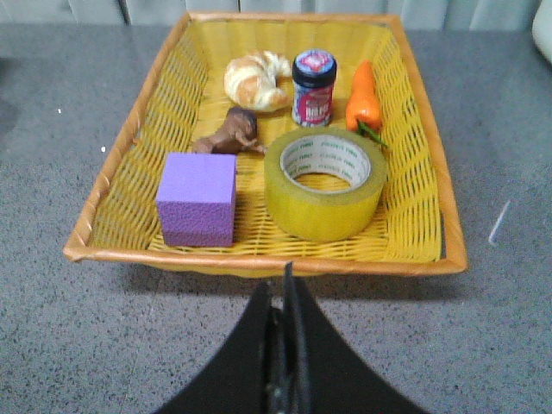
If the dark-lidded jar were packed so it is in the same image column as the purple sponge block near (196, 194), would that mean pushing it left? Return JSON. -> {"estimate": "yes"}
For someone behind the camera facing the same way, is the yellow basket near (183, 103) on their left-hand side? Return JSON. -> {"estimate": "yes"}
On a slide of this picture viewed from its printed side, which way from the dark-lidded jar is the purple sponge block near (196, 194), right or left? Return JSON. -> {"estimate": "left"}
